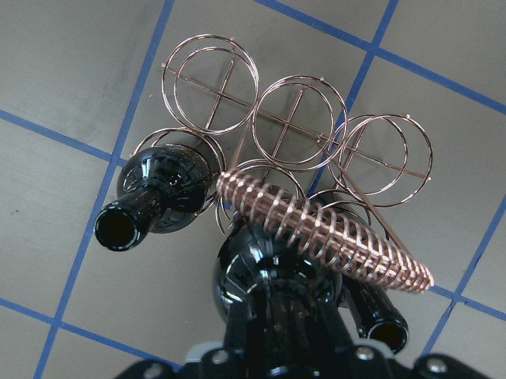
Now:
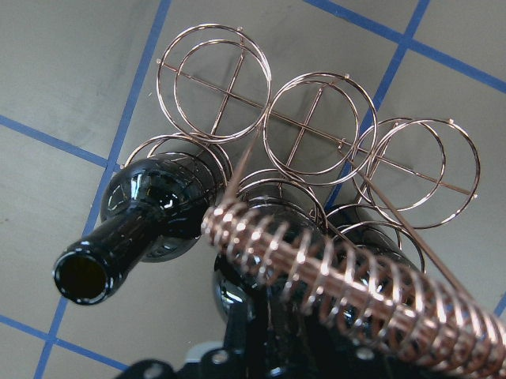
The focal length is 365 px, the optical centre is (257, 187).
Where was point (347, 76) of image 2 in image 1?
[322, 78]
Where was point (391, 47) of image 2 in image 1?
[361, 54]
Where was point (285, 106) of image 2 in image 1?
[270, 105]
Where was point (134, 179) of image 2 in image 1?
[144, 163]
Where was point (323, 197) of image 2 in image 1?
[305, 185]
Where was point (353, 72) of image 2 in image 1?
[328, 75]
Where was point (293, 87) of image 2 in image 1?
[278, 88]
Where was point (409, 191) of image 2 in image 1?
[380, 179]
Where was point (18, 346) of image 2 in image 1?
[25, 330]
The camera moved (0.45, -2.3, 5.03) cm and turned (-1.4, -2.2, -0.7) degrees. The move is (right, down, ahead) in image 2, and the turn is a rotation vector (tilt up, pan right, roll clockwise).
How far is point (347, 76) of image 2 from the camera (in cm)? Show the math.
Match in image 1: (322, 78)
Lens distortion: small
Without the rotation = (322, 78) rotated by (1.4, 2.2, 0.7) degrees = (339, 68)
Disparity in x = 339 − 347 = -8 px, too small to triangulate
Estimated depth ≈ 36.9 cm
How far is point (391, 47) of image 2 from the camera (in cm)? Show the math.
Match in image 1: (361, 54)
Lens distortion: small
Without the rotation = (361, 54) rotated by (1.4, 2.2, 0.7) degrees = (379, 44)
Disparity in x = 379 − 391 = -12 px
Pixels from centre = 379 − 257 = 122 px
Depth = (focal length × move right − pixels from centre × move ahead) ÷ disparity = (365 × 0.45 − 122 × 5.03) ÷ (-12) = (164.25 − 613.66) ÷ (-12) = -449.41 ÷ (-12) = 37.5 cm
